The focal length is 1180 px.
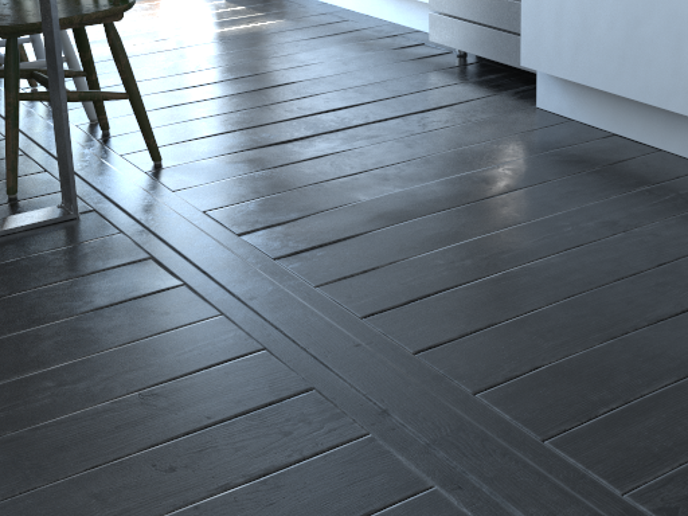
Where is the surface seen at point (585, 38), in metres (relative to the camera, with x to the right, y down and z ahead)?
(0.67, -0.60, 3.20)

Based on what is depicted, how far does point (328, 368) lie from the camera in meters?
2.15

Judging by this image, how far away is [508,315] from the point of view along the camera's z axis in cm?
232

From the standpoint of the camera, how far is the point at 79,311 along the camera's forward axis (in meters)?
2.40

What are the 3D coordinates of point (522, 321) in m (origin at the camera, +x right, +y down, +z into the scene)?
(0.34, 0.12, 2.29)

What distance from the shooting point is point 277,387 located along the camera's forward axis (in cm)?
210

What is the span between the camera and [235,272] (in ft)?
8.30

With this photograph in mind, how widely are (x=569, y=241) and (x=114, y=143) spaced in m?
1.40

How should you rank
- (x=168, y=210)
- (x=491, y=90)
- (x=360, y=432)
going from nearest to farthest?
(x=360, y=432) < (x=168, y=210) < (x=491, y=90)

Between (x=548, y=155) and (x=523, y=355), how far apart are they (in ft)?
3.60

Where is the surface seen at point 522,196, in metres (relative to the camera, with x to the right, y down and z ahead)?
(0.43, -0.15, 2.88)

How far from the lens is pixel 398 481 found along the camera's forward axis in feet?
6.01

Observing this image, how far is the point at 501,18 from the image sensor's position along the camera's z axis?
12.4 feet

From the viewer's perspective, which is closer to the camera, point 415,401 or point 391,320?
point 415,401

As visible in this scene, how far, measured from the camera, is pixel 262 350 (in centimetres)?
223

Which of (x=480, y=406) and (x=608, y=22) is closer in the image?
(x=480, y=406)

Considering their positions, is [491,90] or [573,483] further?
[491,90]

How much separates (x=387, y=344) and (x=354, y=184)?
2.80ft

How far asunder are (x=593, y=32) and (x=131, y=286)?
1472mm

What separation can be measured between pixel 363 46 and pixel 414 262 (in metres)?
1.95

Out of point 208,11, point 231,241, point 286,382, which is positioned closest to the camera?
point 286,382

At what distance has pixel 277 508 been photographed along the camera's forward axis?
178 cm

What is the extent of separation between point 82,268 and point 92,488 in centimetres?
83
